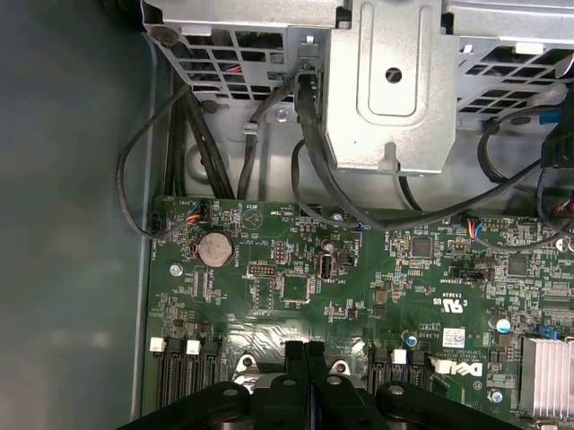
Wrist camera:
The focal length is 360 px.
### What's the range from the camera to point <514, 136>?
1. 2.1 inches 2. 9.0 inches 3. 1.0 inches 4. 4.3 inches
2.

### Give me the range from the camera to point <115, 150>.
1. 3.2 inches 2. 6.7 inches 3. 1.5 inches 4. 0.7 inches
2.

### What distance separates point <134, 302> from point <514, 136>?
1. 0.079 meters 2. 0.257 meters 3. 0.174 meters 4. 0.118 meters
2.

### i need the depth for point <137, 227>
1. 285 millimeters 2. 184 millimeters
2.

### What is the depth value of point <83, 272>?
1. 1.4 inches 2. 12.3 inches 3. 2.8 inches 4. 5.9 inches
4.

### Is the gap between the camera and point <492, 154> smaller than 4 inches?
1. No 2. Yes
1.

